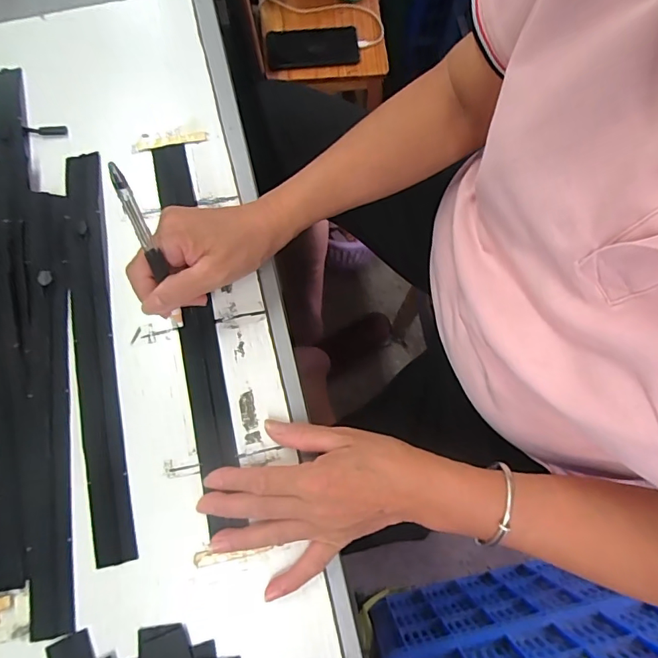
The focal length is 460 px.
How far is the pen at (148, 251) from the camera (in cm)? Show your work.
Opposite edges: (111, 162), (183, 326)
Physical size across the view ≈ 12.8 cm
Size in the image = sqrt((183 - 111)^2 + (326 - 162)^2) = 179 px
Distance from the camera = focal length * physical size / size in the image = 460 * 12.8 / 179 = 32.9 cm
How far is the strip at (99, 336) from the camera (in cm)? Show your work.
Opposite edges: (78, 157), (117, 564)
Physical size across the view ≈ 34.6 cm
Size in the image = sqrt((117 - 78)^2 + (564 - 157)^2) = 409 px
Distance from the camera = focal length * physical size / size in the image = 460 * 34.6 / 409 = 38.9 cm
